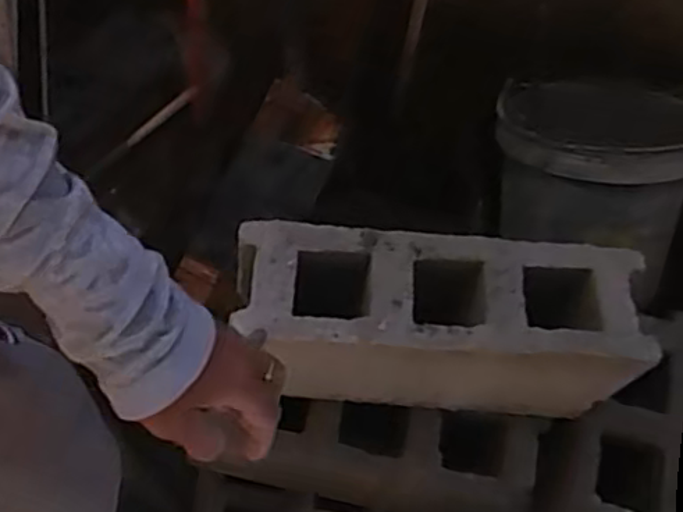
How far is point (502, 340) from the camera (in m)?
0.752
